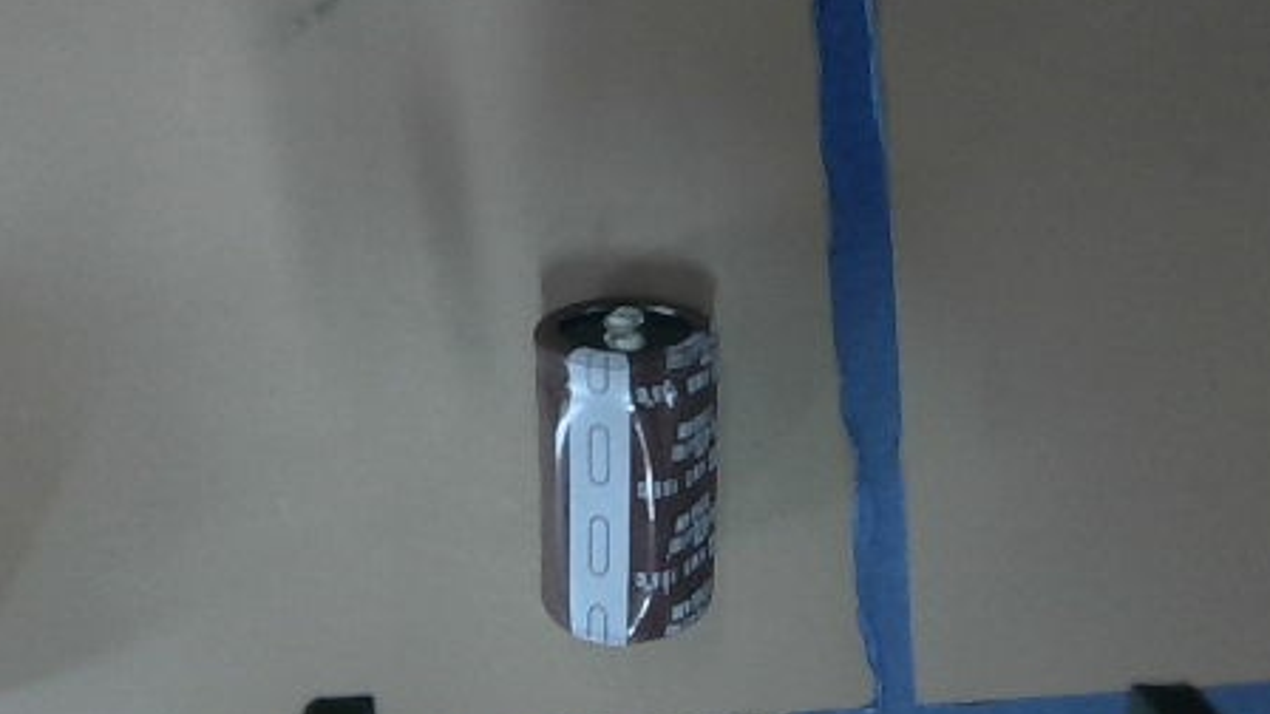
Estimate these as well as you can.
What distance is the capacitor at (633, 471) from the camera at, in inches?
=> 8.1 inches
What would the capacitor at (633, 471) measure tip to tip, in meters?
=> 0.056 meters
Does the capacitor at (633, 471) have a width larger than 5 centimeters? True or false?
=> false
